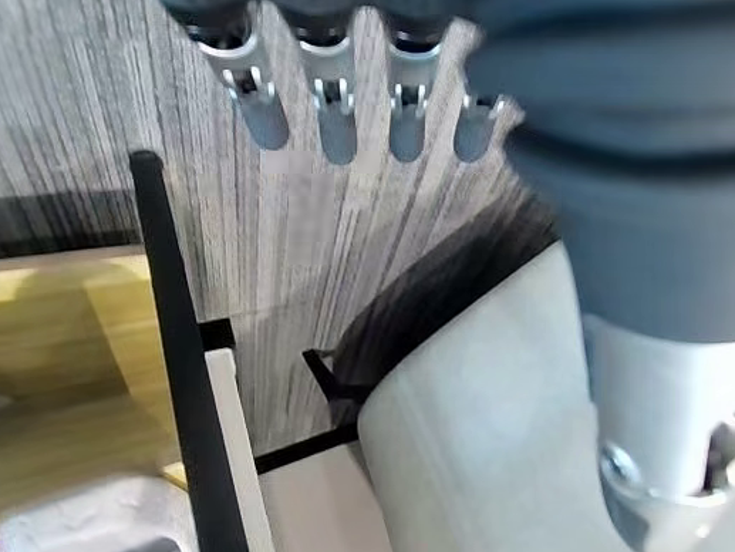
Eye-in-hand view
Operator: What depth would a depth sensor at the camera report for the surface at (x=694, y=366) in cm? Just the number.
Robot: 6.6
Operator: Is the surface at (x=191, y=547) set back farther from the camera than the surface at (x=400, y=316)? Reply YES or NO.
Robot: NO
Operator: The surface at (x=424, y=352) is further than the surface at (x=36, y=357) by how much in cm? Just the number.
Robot: 28.5
Operator: What is the distance between the camera and the surface at (x=248, y=211) in cm? Just the number.
Robot: 57.4
Operator: Is the surface at (x=478, y=350) more than 100 centimeters from where the picture was taken? Reply YES or NO.
Robot: NO
